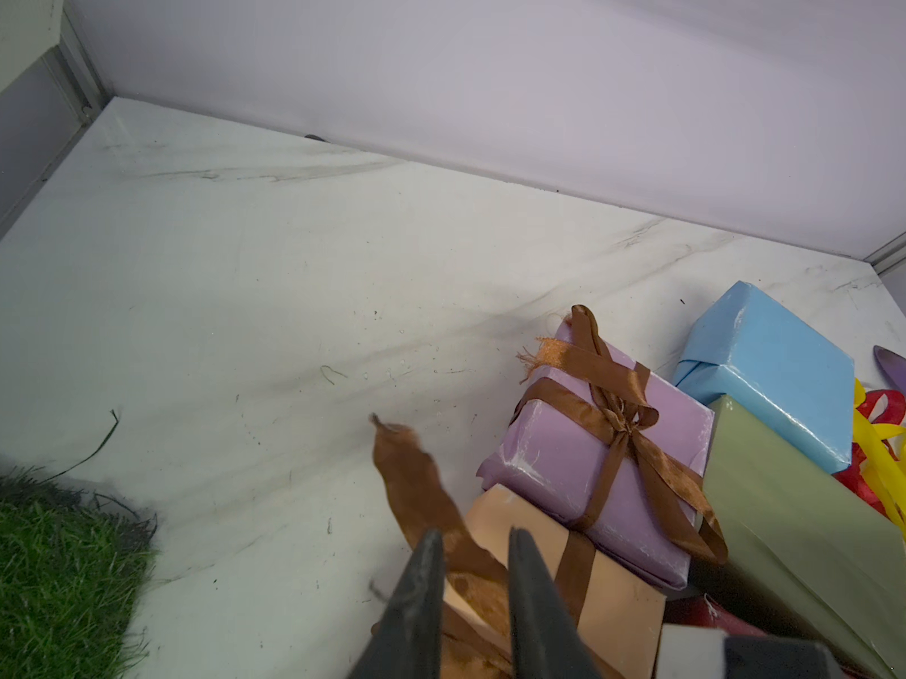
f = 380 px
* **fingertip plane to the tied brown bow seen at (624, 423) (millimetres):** 156
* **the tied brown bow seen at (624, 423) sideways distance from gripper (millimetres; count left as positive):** -102
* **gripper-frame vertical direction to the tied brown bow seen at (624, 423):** down
